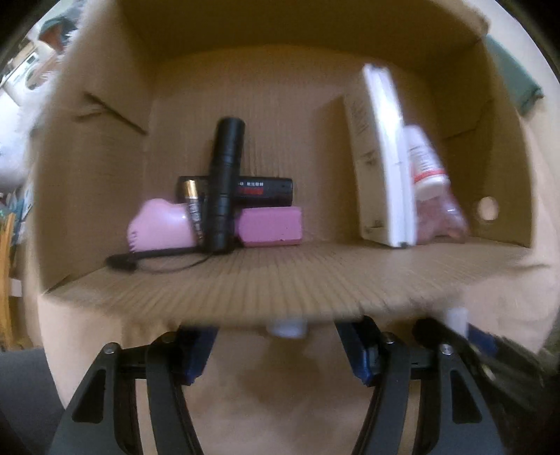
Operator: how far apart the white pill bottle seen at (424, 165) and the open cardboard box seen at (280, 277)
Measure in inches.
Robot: It's about 4.2 inches.
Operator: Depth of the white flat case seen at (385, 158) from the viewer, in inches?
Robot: Approximately 4.2 inches.
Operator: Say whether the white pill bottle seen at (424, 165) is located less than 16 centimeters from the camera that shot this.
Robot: Yep.
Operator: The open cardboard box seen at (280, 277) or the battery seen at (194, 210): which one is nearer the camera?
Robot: The nearer one is the open cardboard box.
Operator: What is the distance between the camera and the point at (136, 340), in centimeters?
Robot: Its depth is about 11.7 centimeters.
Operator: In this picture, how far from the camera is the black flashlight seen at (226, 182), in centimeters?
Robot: 11.9 centimeters or so.
